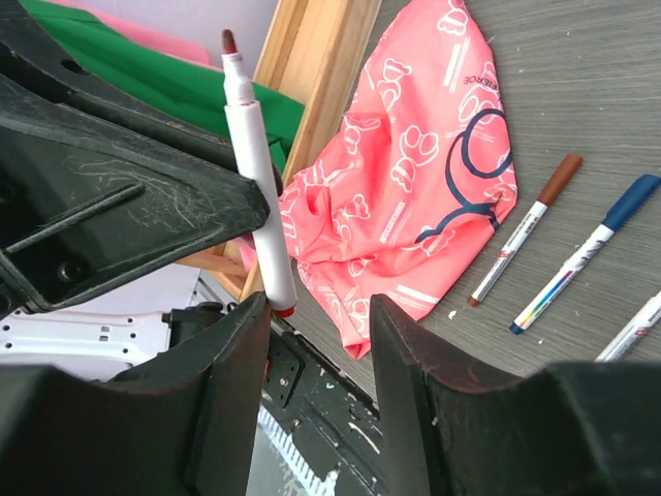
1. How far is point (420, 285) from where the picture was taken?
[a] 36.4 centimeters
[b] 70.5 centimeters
a
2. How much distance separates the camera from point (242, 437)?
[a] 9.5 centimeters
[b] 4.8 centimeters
a
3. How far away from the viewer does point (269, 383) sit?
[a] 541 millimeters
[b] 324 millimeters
a
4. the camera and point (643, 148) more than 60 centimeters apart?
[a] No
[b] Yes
a
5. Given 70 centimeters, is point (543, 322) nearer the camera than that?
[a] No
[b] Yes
b
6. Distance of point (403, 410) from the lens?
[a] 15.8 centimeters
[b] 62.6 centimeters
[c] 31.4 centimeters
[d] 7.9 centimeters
d
